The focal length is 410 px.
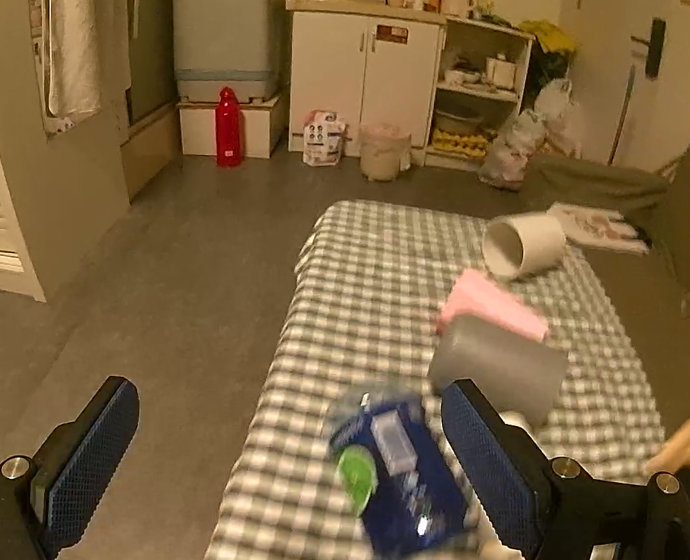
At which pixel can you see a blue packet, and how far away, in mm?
[398,475], 209 mm

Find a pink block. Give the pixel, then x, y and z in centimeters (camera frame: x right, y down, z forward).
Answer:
[492,309], at (13.1, 2.6, 34.8)

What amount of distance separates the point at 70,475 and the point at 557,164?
135.3 cm

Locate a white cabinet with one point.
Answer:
(365, 73)

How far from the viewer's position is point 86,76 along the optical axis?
93.6 centimetres

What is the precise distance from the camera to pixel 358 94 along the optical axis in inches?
74.04

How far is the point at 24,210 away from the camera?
0.865 m

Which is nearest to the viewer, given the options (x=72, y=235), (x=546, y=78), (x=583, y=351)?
(x=583, y=351)

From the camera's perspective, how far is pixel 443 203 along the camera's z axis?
178.3 centimetres

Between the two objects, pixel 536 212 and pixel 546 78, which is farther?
pixel 546 78

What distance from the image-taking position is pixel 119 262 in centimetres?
121.3

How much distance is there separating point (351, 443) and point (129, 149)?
163.2 cm

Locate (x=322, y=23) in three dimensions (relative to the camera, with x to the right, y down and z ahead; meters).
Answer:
(-0.069, -1.197, 1.665)

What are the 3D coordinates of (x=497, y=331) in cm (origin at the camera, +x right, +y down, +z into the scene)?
(11.9, 4.0, 30.5)

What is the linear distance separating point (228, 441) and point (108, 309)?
0.561m

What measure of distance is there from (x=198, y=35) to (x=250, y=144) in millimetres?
614

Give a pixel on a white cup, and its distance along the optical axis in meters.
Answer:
[526,245], 0.443 meters

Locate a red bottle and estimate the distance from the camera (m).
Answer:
[228,128], 1.780 m

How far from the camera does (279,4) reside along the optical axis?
169.5 cm

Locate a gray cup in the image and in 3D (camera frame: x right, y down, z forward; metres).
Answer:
(499, 371), at (0.116, 0.067, 0.288)

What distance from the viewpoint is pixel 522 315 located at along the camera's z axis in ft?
1.131

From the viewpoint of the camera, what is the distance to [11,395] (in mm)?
748

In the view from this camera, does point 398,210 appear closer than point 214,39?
Yes
